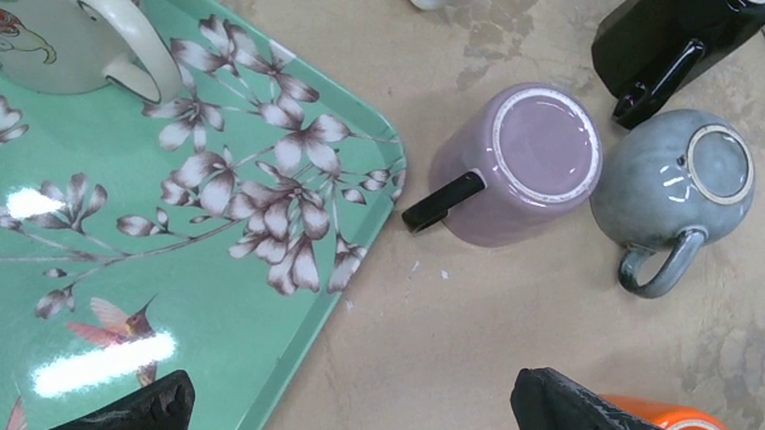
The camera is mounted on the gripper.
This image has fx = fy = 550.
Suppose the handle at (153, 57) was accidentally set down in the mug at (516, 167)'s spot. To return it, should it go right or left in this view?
Left

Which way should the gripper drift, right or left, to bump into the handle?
Left

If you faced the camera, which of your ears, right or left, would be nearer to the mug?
Left

